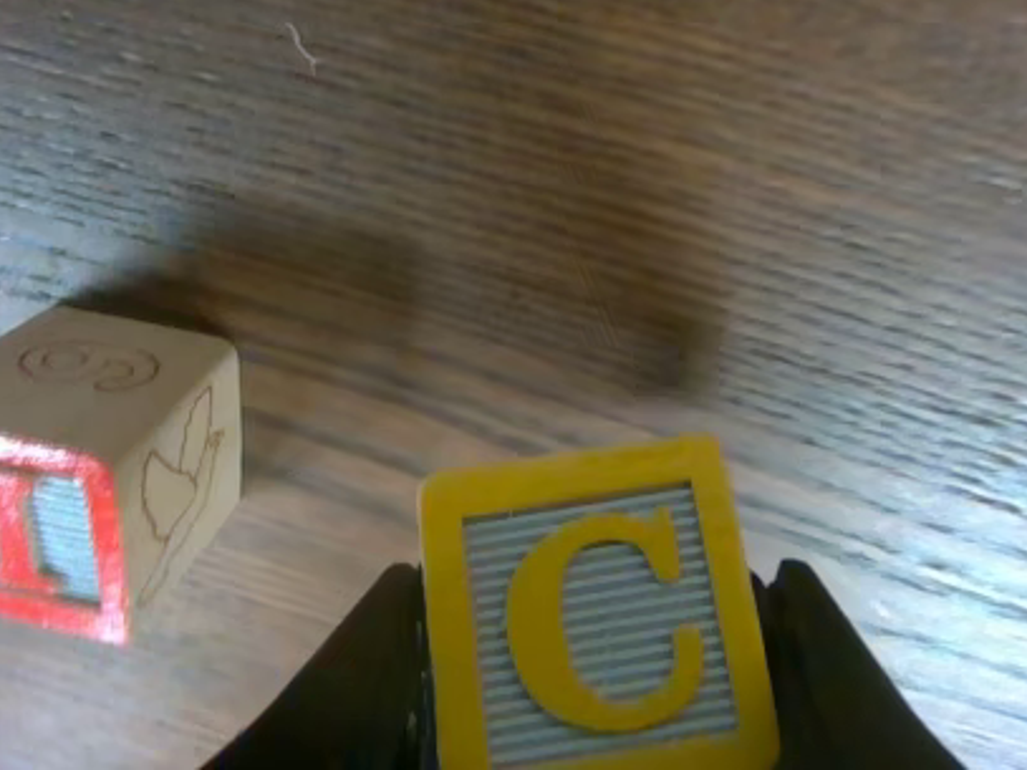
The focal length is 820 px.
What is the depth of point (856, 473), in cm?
11.4
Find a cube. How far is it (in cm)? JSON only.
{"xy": [61, 453], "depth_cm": 9.3}
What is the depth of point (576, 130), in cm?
9.9
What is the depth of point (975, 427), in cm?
10.9
